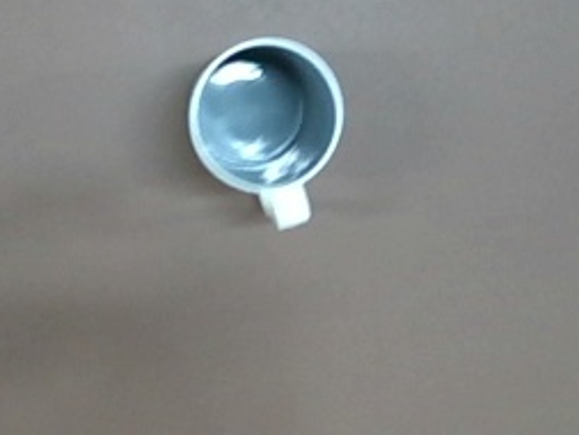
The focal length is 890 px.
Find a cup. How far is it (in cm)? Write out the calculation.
Location: (264, 115)
Opposite edges: (204, 69), (326, 161)
Size in pixels = √((326 − 204)² + (161 − 69)²) = 153 px
Real size ≈ 9.6 cm
Depth = focal length × real size / size in pixels = 890 × 9.6 / 153 = 55.8 cm
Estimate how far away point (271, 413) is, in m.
0.591
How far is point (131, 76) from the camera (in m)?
0.571
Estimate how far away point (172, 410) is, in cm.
59.0
